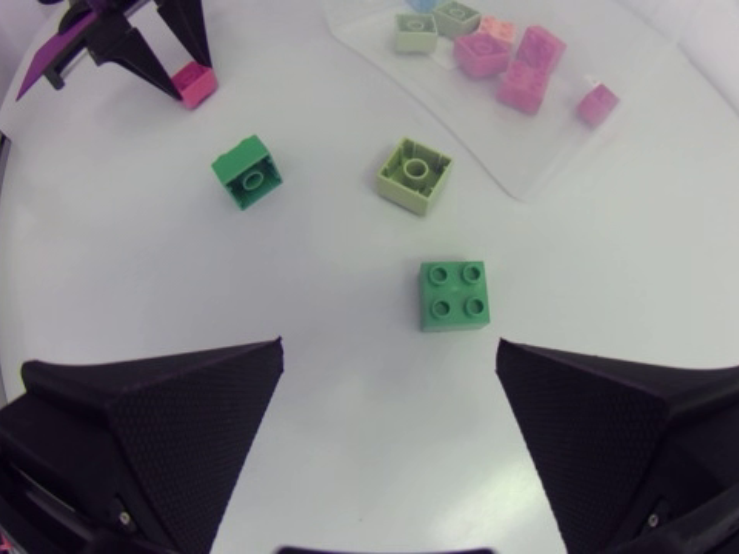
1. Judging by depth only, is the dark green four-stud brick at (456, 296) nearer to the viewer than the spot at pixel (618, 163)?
Yes.
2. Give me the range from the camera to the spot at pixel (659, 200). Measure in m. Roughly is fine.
About 0.19 metres.
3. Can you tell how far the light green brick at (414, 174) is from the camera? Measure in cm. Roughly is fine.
About 19 centimetres.
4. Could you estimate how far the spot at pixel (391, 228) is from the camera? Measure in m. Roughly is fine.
About 0.19 metres.
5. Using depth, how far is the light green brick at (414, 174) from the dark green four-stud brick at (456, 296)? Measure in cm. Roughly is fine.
About 7 centimetres.
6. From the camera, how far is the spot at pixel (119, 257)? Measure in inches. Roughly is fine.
About 8 inches.
